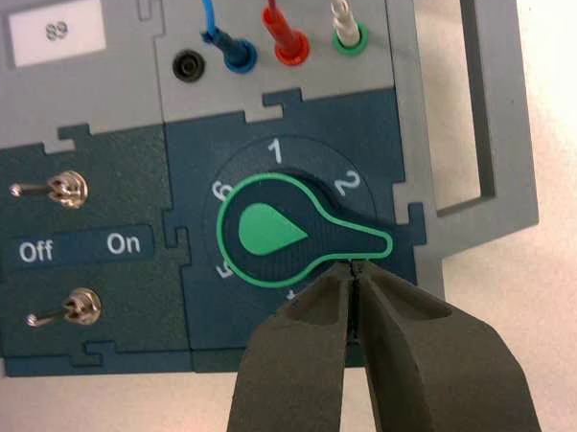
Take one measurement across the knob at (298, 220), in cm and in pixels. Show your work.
Physical size ≈ 3.5 cm
Opposite edges: (285, 174), (313, 269)
Size in pixels = √((313 − 285)² + (269 − 174)²) = 99 px
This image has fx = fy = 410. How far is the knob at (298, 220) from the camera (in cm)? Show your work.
Depth = focal length × physical size ÷ size in pixels = 410 × 3.5 ÷ 99 = 14.5 cm
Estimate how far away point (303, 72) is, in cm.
16.2
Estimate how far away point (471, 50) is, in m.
0.157
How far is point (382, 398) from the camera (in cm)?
10.4
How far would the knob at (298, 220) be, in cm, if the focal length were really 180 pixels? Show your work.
Depth = focal length × physical size ÷ size in pixels = 180 × 3.5 ÷ 99 = 6.4 cm
